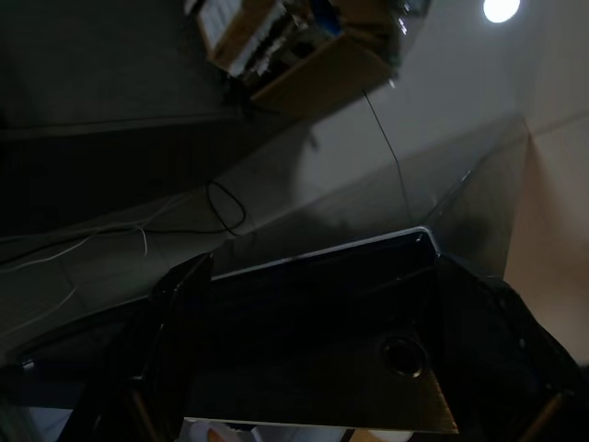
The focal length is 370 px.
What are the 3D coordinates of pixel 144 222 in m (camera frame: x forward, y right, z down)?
(1.069, -0.440, 0.004)

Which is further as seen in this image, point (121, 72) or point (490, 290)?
point (121, 72)

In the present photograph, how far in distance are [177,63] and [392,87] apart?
1.674ft

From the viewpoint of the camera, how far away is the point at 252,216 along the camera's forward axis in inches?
51.60

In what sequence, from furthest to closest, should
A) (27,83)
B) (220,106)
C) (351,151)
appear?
(351,151)
(220,106)
(27,83)

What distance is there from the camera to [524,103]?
765 mm

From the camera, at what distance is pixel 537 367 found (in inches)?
2.63

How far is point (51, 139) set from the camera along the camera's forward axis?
1.557ft

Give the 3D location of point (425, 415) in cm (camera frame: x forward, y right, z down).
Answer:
(9.8, 3.5, 5.2)

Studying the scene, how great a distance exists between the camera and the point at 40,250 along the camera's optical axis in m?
0.84

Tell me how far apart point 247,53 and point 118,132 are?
0.29 metres

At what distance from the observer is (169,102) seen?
25.46 inches

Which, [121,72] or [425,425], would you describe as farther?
[121,72]

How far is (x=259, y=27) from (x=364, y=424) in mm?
688

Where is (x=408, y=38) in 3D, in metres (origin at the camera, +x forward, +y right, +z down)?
(0.845, 0.258, -0.421)

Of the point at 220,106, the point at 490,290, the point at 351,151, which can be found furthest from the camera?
the point at 351,151

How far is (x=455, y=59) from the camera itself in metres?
0.81

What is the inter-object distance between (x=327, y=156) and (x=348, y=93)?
0.680 feet

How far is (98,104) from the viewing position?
0.54 metres

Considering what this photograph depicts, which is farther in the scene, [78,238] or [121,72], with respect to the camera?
[78,238]

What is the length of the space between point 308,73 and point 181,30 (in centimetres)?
26.8

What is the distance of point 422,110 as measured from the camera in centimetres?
88.5

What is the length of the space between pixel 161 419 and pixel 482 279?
0.07 meters
